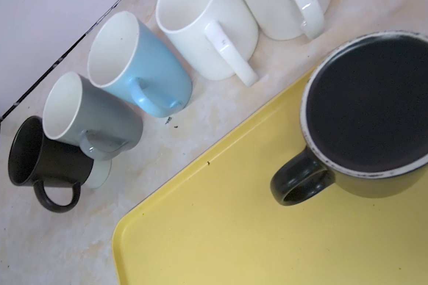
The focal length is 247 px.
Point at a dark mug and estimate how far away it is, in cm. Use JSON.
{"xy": [382, 111], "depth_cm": 13.5}
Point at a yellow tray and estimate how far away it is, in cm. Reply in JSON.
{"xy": [272, 263], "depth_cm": 24.4}
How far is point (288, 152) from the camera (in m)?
0.257
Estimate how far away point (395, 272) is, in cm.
19.4
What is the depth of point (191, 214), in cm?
30.3
